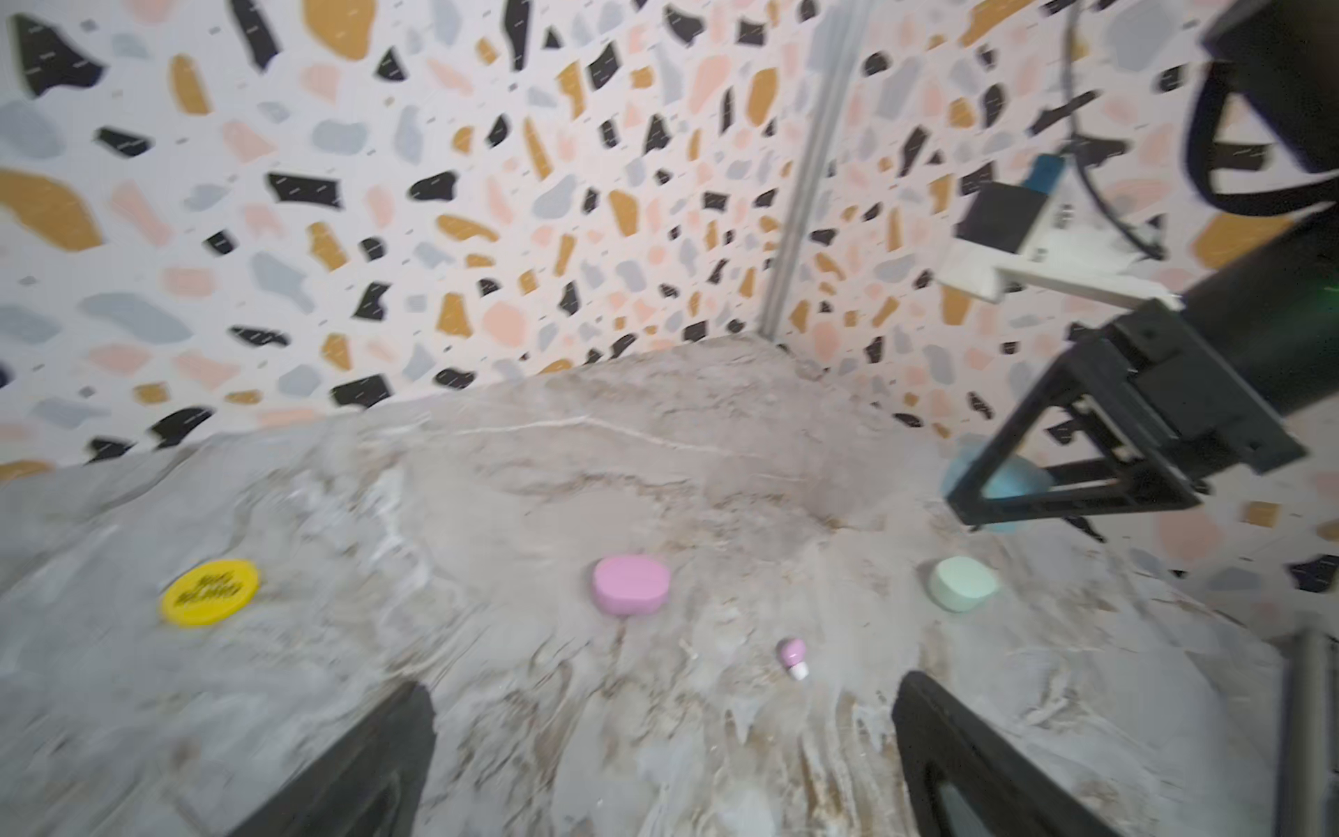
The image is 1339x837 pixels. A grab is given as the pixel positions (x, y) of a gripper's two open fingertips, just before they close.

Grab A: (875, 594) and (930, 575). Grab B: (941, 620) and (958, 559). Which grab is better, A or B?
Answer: B

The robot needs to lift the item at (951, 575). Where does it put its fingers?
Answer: [[930, 565], [985, 621]]

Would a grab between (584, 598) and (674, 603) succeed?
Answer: Yes

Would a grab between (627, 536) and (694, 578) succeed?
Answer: No

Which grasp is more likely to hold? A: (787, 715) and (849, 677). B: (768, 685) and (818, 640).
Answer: B

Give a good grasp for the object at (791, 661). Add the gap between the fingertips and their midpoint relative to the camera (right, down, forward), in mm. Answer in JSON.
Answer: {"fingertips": [[776, 674], [813, 653]], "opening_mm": 38, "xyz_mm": [102, 156, 352]}

